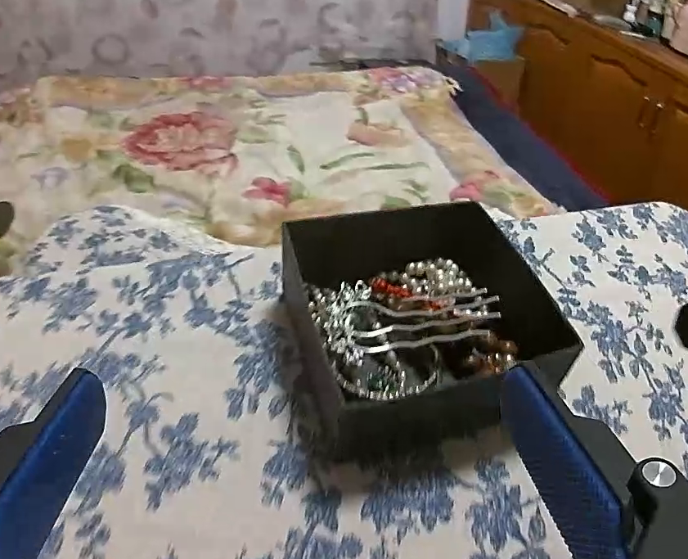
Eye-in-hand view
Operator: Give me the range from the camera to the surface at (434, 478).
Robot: 9in
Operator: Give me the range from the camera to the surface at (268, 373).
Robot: 11in
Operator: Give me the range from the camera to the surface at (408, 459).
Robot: 10in
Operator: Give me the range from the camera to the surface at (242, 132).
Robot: 42in
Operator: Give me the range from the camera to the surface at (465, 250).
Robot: 13in
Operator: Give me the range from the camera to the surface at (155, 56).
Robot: 71in
